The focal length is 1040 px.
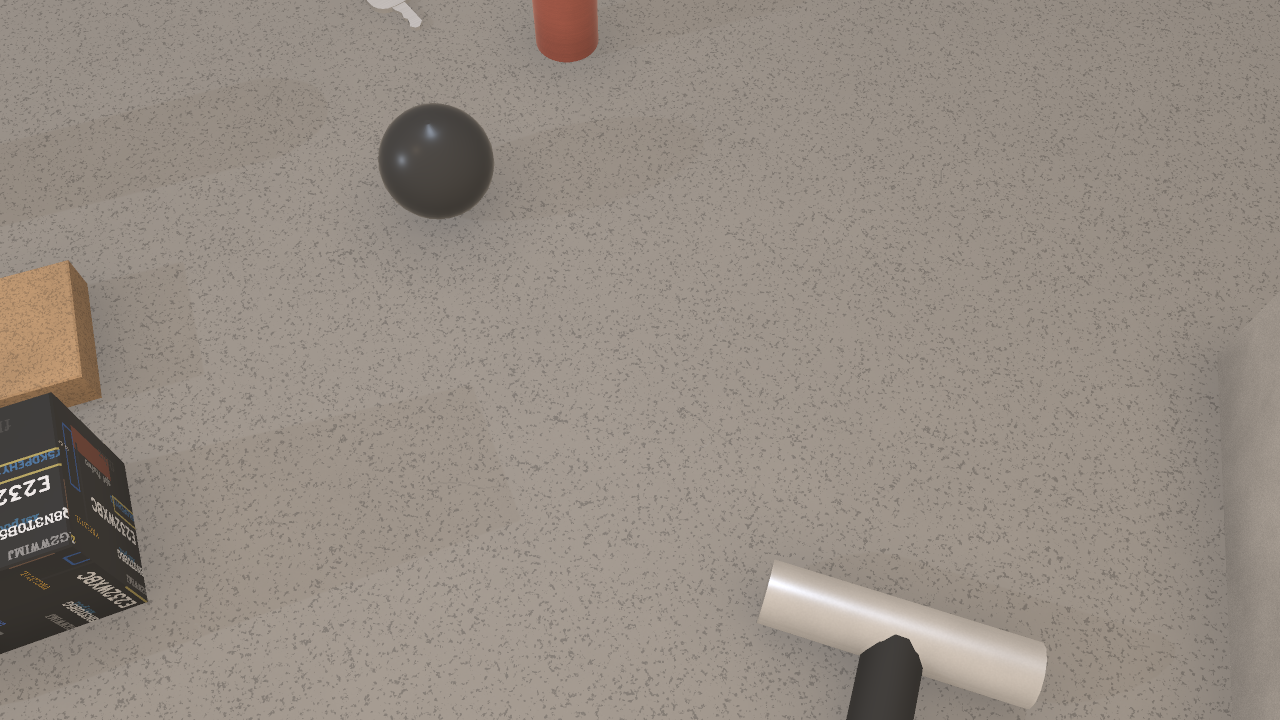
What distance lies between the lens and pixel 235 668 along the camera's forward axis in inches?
16.61

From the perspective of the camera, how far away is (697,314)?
50.9 cm

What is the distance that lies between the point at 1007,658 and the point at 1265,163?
0.336 m

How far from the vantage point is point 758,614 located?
0.428m

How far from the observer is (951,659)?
40.3cm

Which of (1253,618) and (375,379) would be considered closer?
(1253,618)

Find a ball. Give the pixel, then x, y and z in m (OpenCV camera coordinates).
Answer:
(436,161), at (-0.096, -0.094, 0.490)

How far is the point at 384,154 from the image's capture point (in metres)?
0.499

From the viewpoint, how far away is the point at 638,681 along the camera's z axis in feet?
1.383

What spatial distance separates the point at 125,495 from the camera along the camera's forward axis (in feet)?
1.481

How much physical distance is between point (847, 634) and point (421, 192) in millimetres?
279

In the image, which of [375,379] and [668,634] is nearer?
[668,634]

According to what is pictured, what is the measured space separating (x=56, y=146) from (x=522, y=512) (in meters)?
0.332

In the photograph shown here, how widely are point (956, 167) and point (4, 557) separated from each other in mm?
471

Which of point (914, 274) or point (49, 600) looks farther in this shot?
point (914, 274)

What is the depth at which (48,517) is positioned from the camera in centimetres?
37.9

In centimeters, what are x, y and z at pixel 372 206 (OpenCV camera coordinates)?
(-13.9, -8.0, 53.9)

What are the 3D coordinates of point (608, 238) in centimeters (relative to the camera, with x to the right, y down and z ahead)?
(-1.6, -6.2, 53.1)
